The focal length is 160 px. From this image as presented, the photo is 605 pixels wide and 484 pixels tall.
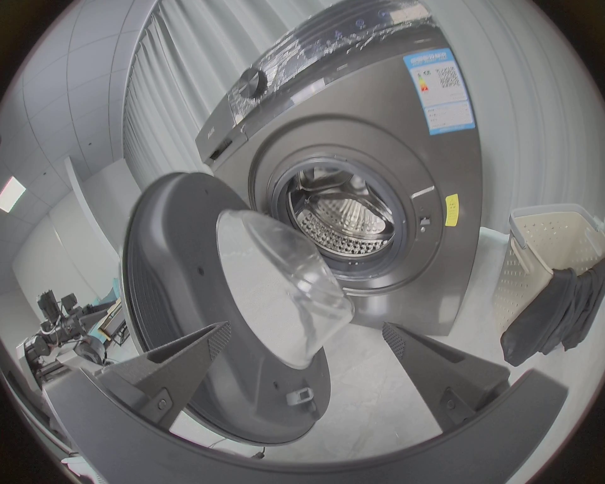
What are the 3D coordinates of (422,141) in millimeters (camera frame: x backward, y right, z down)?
(-174, 166, -139)

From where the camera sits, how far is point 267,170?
1.151ft

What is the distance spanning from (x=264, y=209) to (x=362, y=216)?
1.240ft

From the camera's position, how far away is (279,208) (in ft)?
1.37

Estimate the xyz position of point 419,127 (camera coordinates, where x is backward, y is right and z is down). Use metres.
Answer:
(-0.163, 0.158, -0.155)

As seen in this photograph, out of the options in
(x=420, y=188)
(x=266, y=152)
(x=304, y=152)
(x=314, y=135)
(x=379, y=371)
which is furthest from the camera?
(x=379, y=371)

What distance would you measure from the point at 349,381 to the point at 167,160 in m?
2.37

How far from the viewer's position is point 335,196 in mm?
629

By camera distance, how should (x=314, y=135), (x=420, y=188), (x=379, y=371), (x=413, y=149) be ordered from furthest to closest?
(x=379, y=371) → (x=314, y=135) → (x=420, y=188) → (x=413, y=149)

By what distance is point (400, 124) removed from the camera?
175 mm

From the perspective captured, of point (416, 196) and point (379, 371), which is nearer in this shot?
point (416, 196)

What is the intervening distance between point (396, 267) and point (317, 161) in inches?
10.99

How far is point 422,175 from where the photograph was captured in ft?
0.67

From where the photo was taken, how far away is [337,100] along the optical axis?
0.19 meters

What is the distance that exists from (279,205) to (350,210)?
0.33m

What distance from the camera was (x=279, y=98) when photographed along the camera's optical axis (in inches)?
8.68

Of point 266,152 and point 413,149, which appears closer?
point 413,149

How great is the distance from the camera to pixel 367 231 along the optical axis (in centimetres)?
60.2

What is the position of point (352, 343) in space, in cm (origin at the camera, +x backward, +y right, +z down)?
(-55.4, 19.0, 39.2)

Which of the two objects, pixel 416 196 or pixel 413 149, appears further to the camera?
pixel 416 196

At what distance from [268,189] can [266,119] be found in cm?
16.3

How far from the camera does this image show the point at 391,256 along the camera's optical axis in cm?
32.7

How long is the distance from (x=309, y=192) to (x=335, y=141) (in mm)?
441
